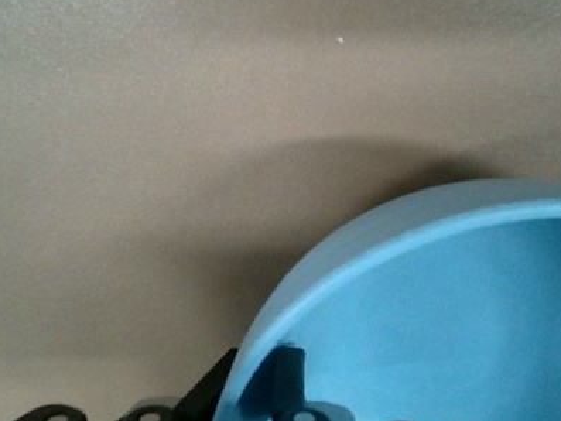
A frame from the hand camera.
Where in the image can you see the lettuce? no lettuce visible
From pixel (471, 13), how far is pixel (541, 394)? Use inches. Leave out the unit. 4.6
